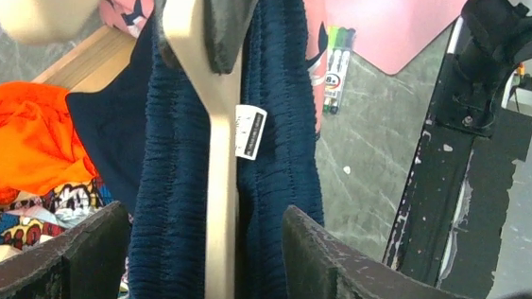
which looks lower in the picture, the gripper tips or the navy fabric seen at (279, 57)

the gripper tips

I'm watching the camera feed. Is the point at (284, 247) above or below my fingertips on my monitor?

below

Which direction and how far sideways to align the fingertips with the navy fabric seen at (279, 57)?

right by 2.9 centimetres

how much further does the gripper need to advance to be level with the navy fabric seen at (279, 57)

5.4 centimetres

